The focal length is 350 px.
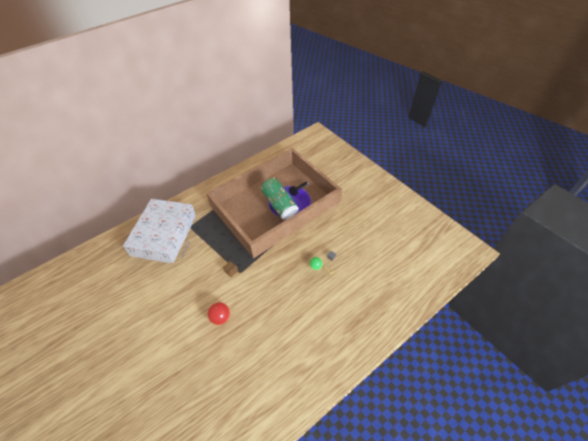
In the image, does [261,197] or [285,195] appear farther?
[261,197]

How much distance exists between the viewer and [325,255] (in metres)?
1.19

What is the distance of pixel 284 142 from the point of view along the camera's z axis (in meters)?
1.56

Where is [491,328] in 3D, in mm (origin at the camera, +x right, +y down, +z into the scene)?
(1015, 556, 1794)

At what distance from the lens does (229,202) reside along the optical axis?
1340 millimetres

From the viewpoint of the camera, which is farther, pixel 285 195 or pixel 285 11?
pixel 285 11

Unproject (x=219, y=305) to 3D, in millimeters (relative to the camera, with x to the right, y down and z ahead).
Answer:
(-220, 251, 1018)

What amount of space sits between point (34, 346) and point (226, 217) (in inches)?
26.76

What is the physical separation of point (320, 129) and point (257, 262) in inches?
29.61

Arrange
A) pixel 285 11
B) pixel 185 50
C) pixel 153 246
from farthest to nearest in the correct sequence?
1. pixel 285 11
2. pixel 185 50
3. pixel 153 246

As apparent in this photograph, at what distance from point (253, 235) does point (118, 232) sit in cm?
50.1

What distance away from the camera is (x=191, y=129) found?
1.48 metres

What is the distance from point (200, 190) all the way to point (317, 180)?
469 millimetres

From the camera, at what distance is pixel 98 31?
105.8cm

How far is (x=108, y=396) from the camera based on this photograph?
93.0 cm

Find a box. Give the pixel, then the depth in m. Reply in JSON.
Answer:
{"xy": [160, 231], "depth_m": 1.185}

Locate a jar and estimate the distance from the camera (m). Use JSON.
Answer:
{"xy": [278, 198], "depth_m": 1.204}

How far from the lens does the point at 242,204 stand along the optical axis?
1.33 meters

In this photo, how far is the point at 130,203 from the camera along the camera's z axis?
152.5 centimetres
